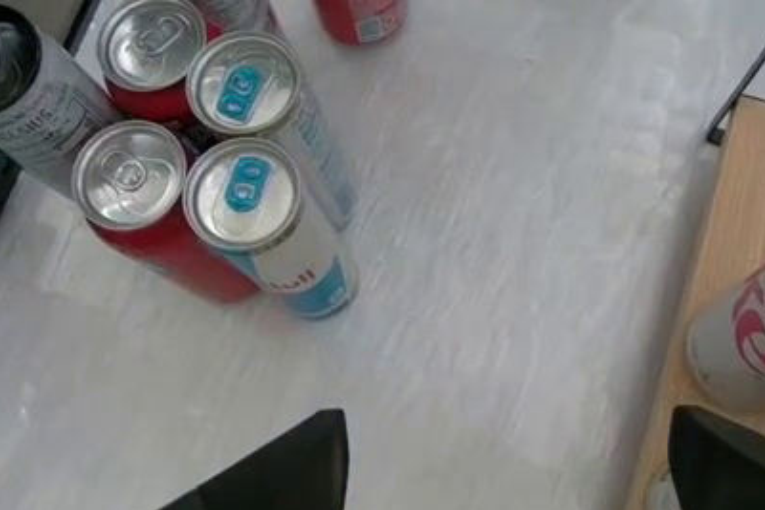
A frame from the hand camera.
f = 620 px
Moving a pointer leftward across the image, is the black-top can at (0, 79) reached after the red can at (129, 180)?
yes
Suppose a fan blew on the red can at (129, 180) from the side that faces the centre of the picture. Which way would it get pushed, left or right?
left
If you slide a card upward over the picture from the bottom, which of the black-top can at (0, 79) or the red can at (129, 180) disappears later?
the black-top can
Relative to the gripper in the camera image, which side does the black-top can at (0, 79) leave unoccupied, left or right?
right
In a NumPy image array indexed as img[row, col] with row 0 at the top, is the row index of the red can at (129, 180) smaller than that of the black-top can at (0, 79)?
no
